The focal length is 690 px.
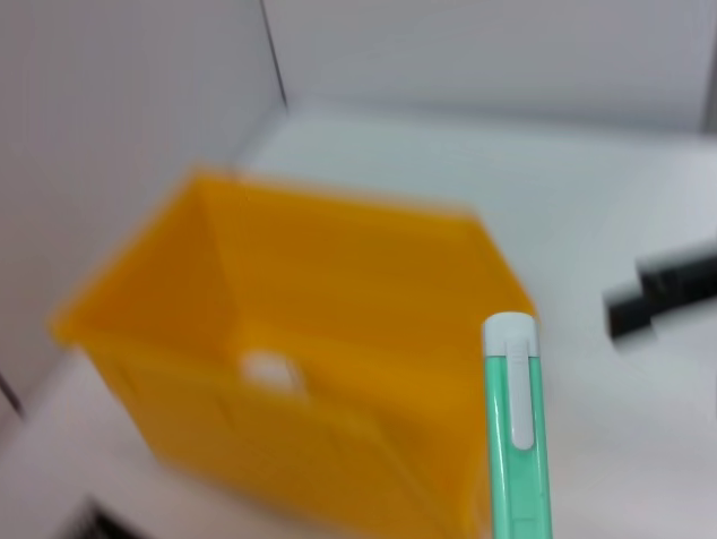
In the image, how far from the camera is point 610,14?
0.52 m

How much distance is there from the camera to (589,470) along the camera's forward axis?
1.188 ft

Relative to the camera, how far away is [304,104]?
668mm

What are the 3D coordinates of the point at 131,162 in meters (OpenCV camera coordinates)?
(-0.177, -0.084, 0.540)

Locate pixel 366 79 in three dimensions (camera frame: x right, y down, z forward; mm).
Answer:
(8, -174, 634)

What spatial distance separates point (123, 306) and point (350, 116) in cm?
33.9

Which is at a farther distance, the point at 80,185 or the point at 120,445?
the point at 80,185

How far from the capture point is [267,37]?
66.4 centimetres

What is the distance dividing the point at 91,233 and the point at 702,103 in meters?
0.47

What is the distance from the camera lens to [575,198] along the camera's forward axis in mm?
510

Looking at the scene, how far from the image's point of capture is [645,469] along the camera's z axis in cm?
35.9

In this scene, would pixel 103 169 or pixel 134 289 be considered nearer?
pixel 134 289

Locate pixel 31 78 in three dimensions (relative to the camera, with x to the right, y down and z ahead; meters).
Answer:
(-0.213, -0.124, 0.451)

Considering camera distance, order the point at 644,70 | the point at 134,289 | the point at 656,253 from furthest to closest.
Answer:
the point at 644,70, the point at 656,253, the point at 134,289

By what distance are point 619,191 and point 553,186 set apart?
0.05 meters

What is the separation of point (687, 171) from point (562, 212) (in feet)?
0.33

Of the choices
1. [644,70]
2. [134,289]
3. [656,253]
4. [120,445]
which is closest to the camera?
[134,289]

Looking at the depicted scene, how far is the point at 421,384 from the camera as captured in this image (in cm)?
40.4

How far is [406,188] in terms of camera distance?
543mm

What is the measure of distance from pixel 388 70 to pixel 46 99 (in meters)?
0.29

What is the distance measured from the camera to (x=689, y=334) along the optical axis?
0.41 metres

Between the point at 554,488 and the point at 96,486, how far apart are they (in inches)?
9.86

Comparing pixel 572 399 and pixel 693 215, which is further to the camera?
pixel 693 215
